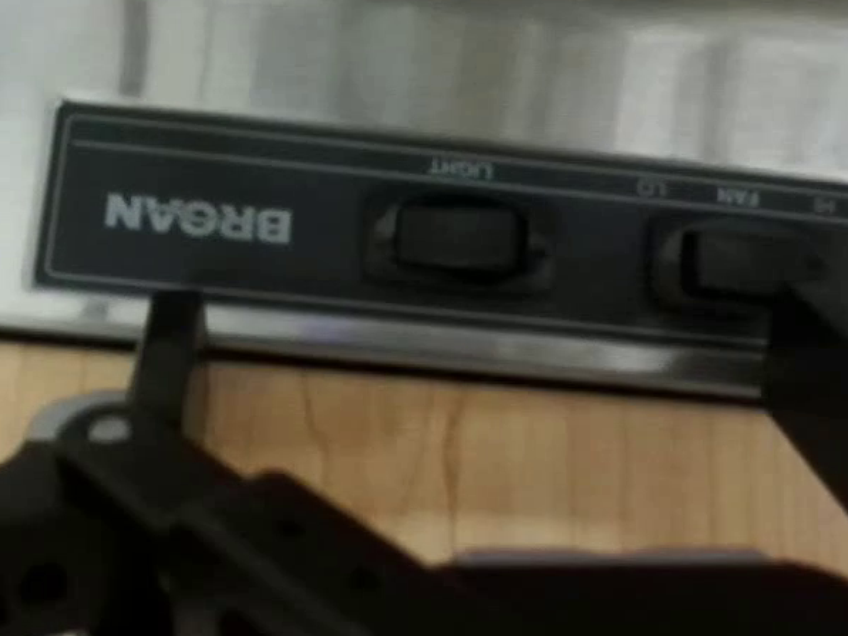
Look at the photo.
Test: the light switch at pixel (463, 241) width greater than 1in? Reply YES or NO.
NO.
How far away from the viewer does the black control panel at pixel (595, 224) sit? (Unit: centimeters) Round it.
Close to 17cm.
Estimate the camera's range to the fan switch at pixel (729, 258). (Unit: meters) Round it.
It's 0.17m away.
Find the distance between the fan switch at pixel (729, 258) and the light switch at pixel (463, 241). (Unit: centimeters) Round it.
Roughly 4cm.
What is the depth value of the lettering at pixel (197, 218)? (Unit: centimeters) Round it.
The lettering at pixel (197, 218) sits about 17cm away.
